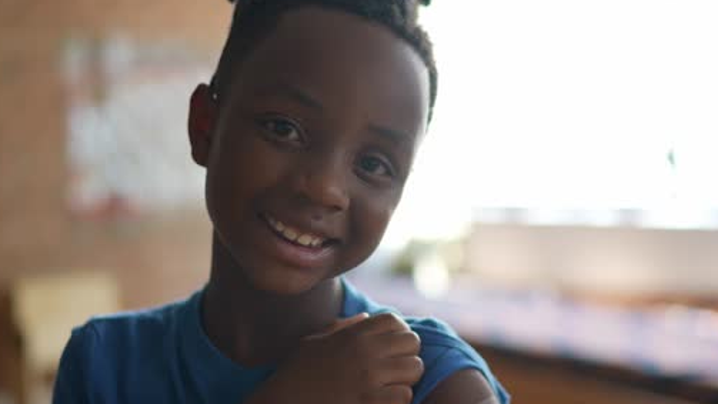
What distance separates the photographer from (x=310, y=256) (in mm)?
583

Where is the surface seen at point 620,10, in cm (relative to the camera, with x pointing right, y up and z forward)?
(103, 76, 320)

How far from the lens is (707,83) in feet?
10.3

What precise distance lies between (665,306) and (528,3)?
132 inches

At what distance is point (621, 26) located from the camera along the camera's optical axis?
3.48 meters

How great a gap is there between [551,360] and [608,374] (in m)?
0.21

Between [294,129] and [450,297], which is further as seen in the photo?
[450,297]

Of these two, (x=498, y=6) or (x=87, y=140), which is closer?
(x=498, y=6)

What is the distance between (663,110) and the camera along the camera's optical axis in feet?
11.5

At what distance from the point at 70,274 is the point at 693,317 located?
10.6 feet

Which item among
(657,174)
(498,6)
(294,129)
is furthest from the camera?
(657,174)

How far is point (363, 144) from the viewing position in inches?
23.0

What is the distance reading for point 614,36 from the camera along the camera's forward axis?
3.52m

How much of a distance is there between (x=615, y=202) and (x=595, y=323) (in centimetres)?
65

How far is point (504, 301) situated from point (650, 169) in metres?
0.87

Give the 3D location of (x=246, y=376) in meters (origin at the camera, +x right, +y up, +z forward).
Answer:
(-0.09, -0.14, 0.65)

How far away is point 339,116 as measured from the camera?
0.57 m

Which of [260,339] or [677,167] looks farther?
[677,167]

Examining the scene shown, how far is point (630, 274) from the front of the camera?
452 cm

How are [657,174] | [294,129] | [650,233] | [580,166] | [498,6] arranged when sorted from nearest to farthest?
[294,129] → [498,6] → [580,166] → [657,174] → [650,233]

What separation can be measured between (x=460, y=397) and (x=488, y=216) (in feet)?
15.4

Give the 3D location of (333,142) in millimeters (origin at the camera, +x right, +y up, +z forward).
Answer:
(-18, 42, 572)

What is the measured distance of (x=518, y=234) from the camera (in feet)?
16.7
